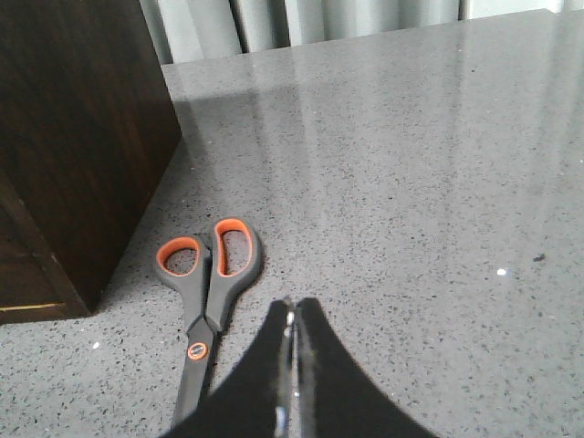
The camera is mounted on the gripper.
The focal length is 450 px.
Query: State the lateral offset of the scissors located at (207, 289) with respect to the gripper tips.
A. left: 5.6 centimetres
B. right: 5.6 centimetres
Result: A
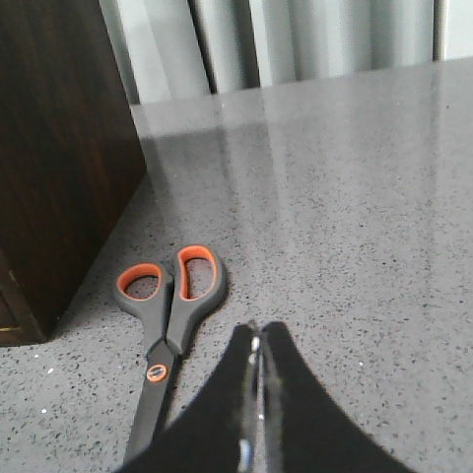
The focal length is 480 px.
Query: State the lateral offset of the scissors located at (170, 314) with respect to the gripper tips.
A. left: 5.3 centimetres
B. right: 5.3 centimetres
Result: A
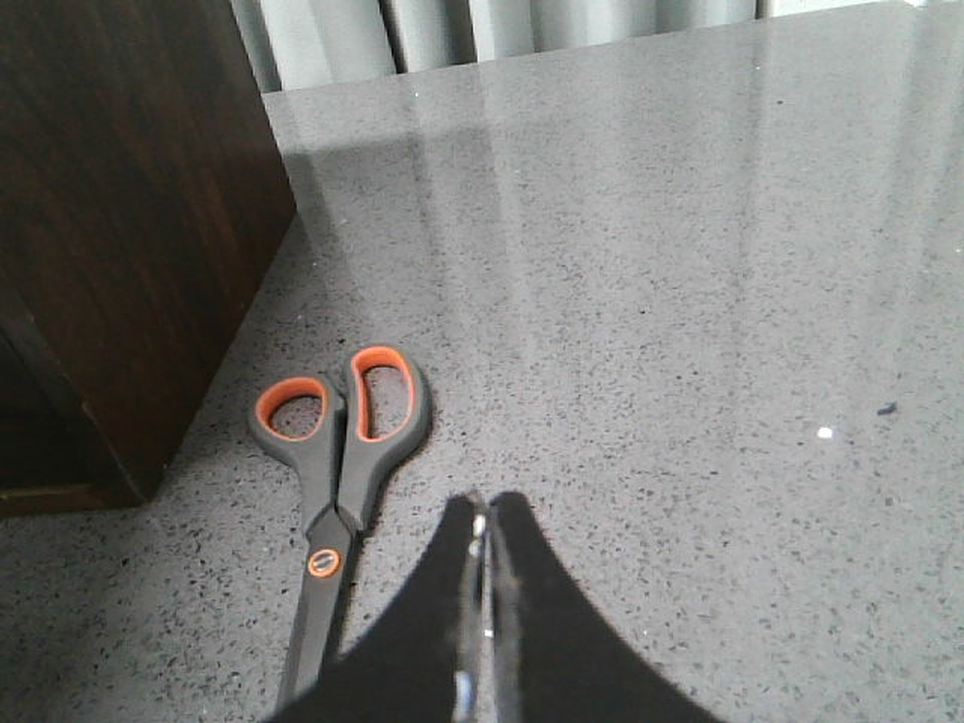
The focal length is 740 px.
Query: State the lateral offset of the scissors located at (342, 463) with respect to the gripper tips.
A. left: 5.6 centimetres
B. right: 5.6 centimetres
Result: A
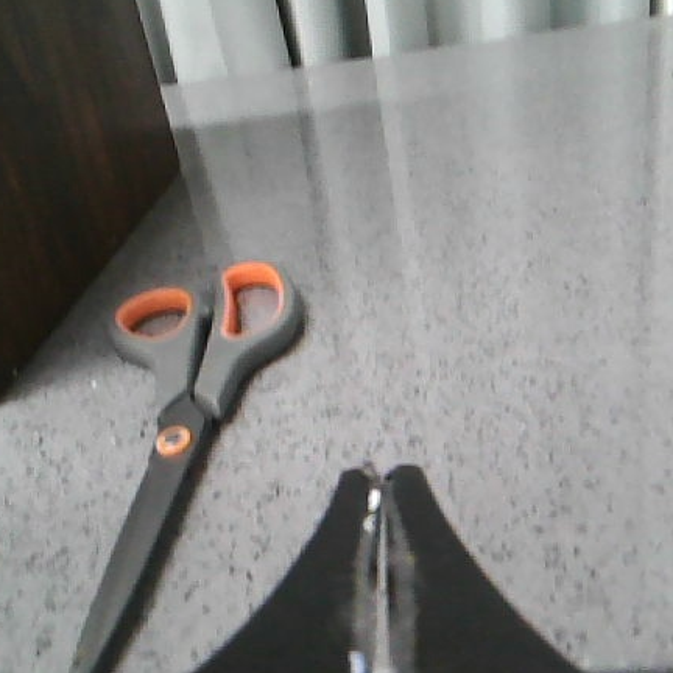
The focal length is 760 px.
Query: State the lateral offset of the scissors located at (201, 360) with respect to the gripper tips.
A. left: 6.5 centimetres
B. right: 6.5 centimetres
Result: A
